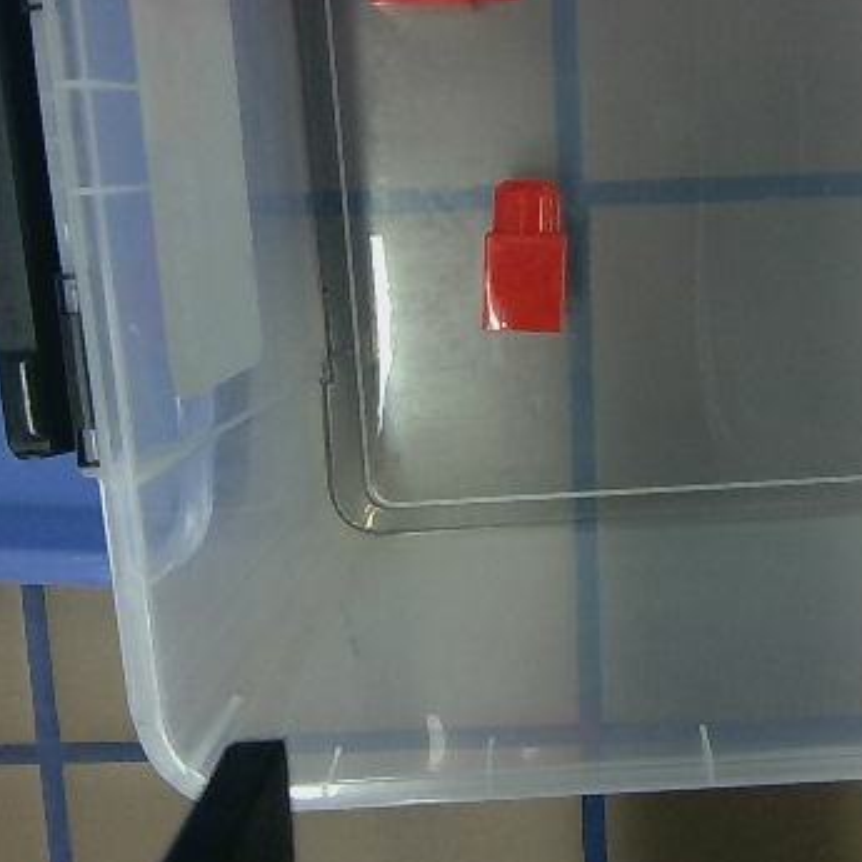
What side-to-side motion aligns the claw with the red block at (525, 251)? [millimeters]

left by 22

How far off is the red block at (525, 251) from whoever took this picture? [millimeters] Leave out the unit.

439

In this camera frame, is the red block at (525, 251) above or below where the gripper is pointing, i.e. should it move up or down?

up

